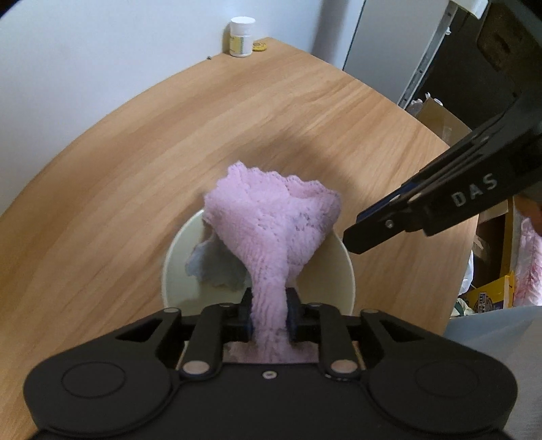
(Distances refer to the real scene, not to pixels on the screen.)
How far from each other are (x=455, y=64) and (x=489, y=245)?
1017 mm

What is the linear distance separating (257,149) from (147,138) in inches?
5.16

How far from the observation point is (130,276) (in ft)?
0.643

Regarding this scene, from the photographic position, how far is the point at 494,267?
1068 mm

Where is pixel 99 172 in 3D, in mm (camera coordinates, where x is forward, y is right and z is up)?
(232, -191, 74)

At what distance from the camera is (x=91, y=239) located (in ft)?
0.663

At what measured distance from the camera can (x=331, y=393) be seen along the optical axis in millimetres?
52

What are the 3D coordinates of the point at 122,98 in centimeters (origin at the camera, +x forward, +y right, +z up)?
(27.2, -20.5, 19.4)

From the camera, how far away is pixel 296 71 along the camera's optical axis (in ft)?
1.153

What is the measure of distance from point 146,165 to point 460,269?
376 mm

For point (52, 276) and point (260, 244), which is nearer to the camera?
point (260, 244)

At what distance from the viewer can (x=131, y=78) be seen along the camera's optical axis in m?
0.260

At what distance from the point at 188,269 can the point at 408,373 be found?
5.34 inches

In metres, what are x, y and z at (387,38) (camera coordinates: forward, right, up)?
(0.417, 0.265, 0.465)

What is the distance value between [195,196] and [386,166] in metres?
0.226

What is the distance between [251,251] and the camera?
0.135 metres

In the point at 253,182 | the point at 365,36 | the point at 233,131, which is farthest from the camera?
the point at 365,36

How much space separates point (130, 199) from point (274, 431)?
244mm

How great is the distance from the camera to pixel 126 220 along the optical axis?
0.707 feet

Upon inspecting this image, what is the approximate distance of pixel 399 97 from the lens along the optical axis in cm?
51.1

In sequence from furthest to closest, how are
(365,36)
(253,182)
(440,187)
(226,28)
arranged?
(365,36) > (226,28) > (253,182) > (440,187)

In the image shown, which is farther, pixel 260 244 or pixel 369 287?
pixel 369 287

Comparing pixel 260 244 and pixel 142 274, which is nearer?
pixel 260 244
